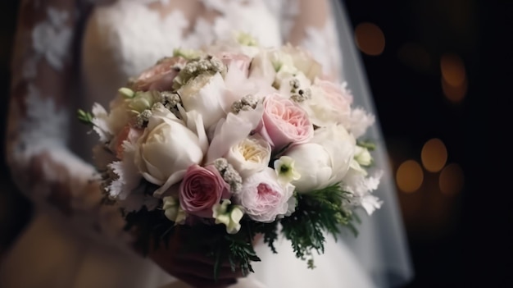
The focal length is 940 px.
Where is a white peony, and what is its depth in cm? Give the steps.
Location: (166, 150)
Opposite edges: (160, 194), (171, 113)
Apparent size = √((171 - 160)² + (194 - 113)²) = 82 px
Physical size ≈ 7.6 cm
Distance from the camera = focal length · physical size / apparent size = 940 · 7.6 / 82 = 87.1 cm
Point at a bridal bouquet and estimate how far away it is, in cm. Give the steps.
Location: (236, 151)
Opposite edges: (79, 116), (371, 163)
Apparent size = √((371 - 79)² + (163 - 116)²) = 296 px
Physical size ≈ 28.5 cm
Distance from the camera = focal length · physical size / apparent size = 940 · 28.5 / 296 = 90.5 cm
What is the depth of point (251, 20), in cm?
128.5
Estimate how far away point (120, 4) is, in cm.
125.0
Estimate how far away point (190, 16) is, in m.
1.277
